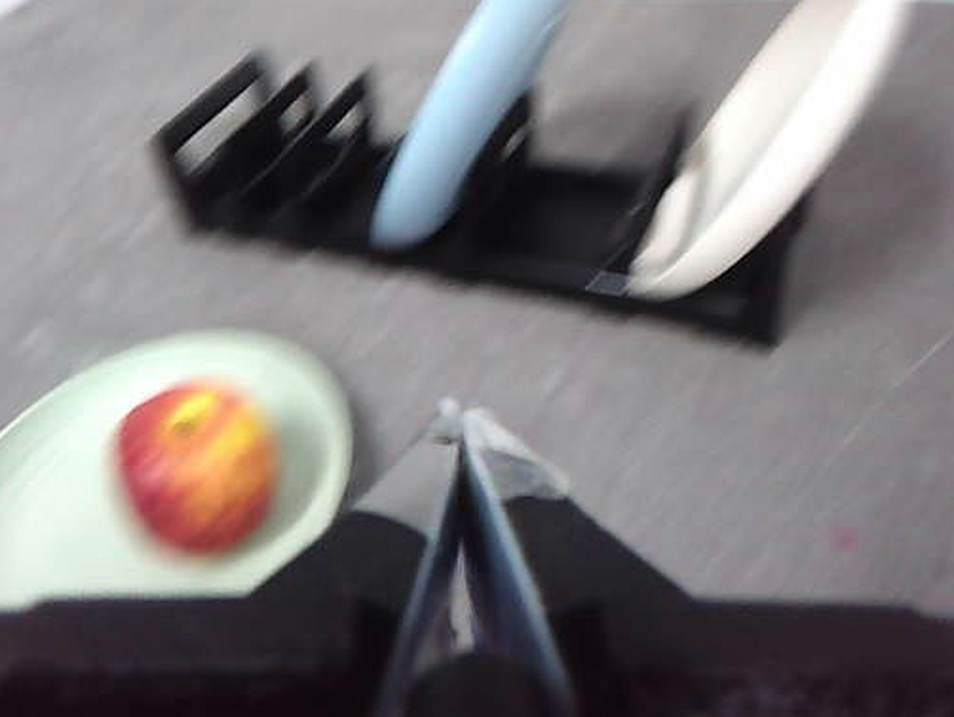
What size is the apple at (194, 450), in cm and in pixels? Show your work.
Physical span ~ 7.7 cm
Edges: (171, 388), (230, 546)
Span in pixels = sqrt((230 - 171)**2 + (546 - 388)**2) = 169 px
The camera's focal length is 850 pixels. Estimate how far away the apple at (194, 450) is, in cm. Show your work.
Distance from the camera = focal length * physical span / span in pixels = 850 * 7.7 / 169 = 38.7 cm
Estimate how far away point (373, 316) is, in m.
0.513
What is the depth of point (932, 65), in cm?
62.3
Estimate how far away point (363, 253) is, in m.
0.549
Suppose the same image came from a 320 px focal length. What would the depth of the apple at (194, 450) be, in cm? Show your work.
Distance from the camera = focal length * physical span / span in pixels = 320 * 7.7 / 169 = 14.6 cm
